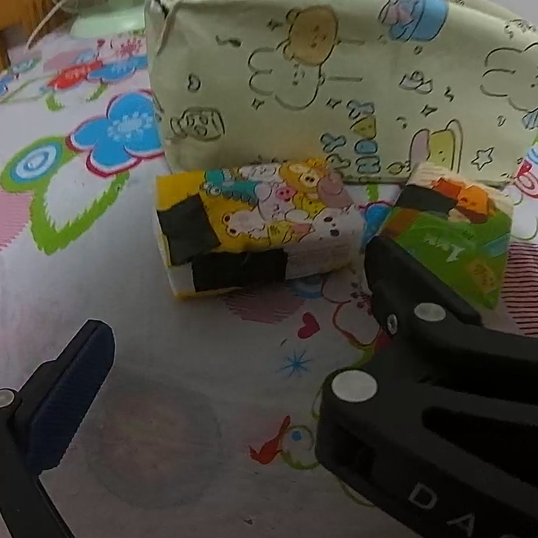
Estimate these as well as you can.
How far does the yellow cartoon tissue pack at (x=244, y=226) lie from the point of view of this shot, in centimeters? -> 12.5 centimeters
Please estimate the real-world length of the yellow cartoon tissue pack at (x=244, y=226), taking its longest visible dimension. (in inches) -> 2.9 inches
